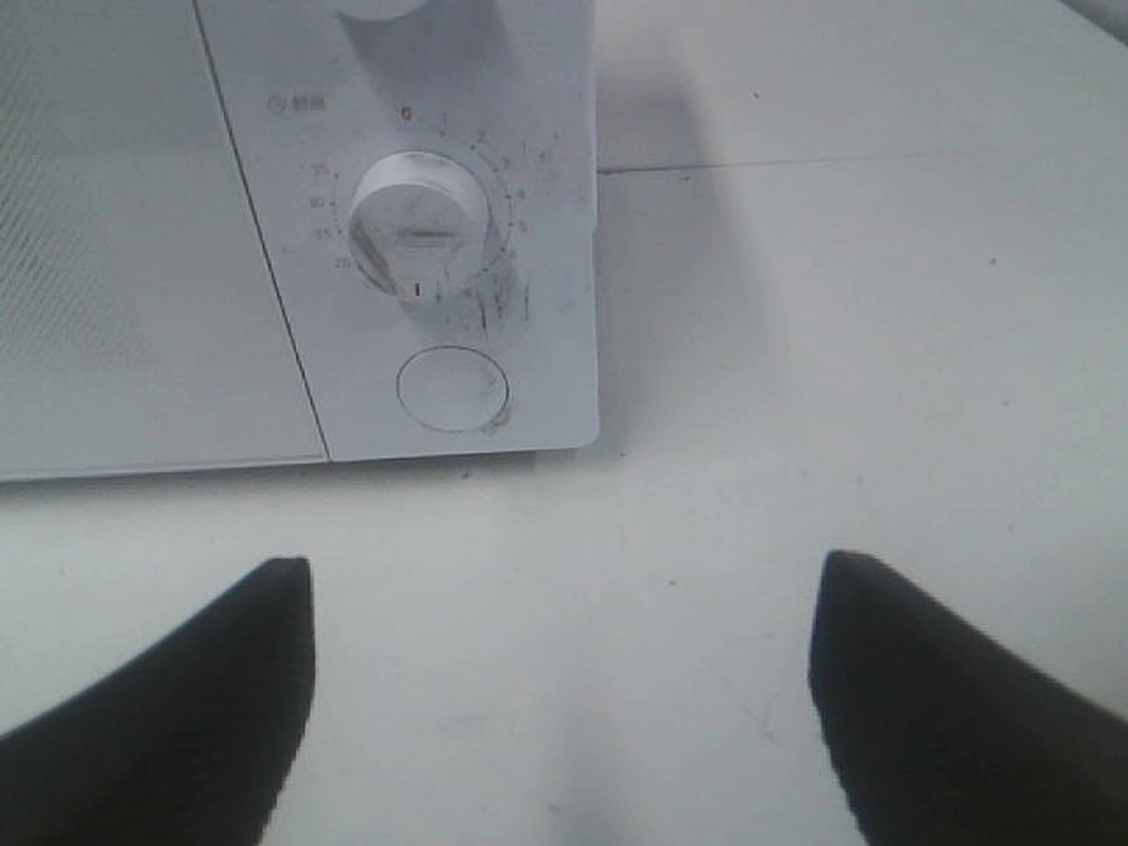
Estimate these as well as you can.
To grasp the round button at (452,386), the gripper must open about 3.5 cm.
